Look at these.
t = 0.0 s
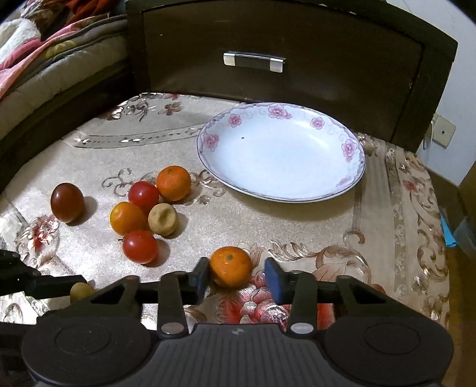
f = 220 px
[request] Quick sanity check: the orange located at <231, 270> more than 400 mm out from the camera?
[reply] Nope
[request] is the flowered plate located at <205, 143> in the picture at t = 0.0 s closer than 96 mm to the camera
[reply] Nope
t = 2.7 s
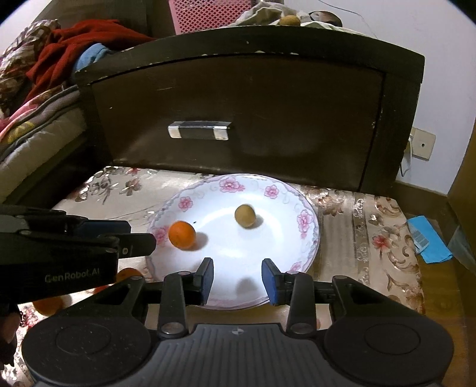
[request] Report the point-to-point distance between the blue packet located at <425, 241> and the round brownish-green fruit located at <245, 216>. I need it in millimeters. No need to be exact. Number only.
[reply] 670
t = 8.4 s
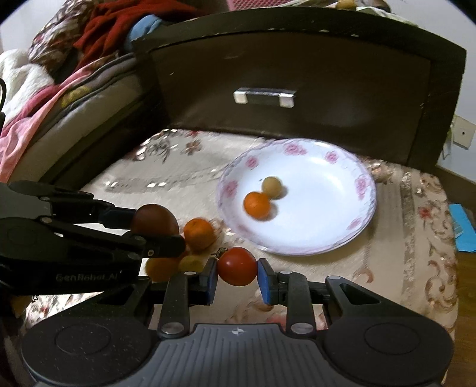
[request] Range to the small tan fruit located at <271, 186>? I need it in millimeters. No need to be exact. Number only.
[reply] 254
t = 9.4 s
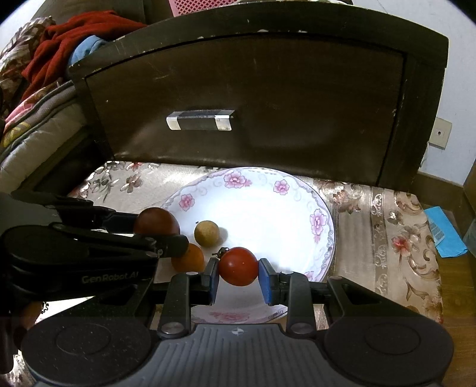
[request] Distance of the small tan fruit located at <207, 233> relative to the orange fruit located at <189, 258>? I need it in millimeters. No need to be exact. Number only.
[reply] 33
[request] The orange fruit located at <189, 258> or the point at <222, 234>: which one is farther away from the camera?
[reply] point at <222, 234>
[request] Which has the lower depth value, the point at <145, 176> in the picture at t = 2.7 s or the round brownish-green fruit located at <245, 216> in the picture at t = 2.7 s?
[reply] round brownish-green fruit located at <245, 216> in the picture at t = 2.7 s
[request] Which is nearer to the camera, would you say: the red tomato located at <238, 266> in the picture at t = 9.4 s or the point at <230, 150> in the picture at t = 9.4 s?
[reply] red tomato located at <238, 266> in the picture at t = 9.4 s
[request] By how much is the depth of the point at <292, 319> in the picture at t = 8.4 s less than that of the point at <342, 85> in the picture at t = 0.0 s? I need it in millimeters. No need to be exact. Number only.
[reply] 185
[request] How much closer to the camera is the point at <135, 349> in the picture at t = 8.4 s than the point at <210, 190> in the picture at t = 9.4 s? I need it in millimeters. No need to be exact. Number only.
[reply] 217
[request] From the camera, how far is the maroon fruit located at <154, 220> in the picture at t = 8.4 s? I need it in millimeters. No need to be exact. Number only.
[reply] 166
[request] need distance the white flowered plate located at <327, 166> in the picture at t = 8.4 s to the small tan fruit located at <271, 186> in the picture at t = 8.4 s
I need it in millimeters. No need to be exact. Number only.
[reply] 89
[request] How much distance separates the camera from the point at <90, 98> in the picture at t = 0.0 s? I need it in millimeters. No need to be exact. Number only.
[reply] 315
